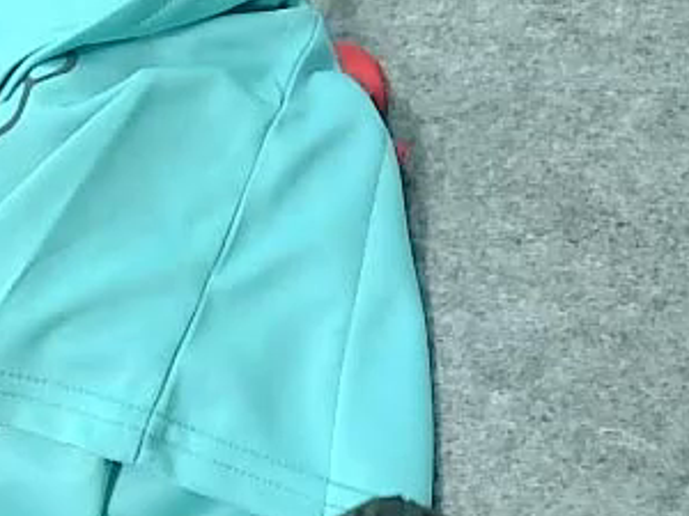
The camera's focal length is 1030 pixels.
Let me know the depth of the teal shirt at (150, 258). In cm, please. Tell me briefly. Answer: Close to 33.4 cm.
What depth would a depth sensor at the camera report for point (623, 219) (cm)? Tell me briefly. Answer: Somewhere near 32.4 cm.
Estimate depth: point (86, 72). In cm, please. Tell me briefly. Answer: It's about 34.8 cm away.
Tell me the distance from the camera to point (327, 49). In cm, please. Tell me briefly. Answer: Point (327, 49) sits about 36.5 cm away.
how far apart the teal shirt at (150, 258) and point (483, 193)
In cm, please. Tell me briefly. Answer: Roughly 10.9 cm in a straight line.
Say the depth of point (148, 368). In cm, please. Tell me briefly. Answer: About 32.7 cm from the camera.
Between point (258, 301) and point (115, 496), how far is it (cm)? Tell me briefly. Answer: Best guess: 7.4 cm.
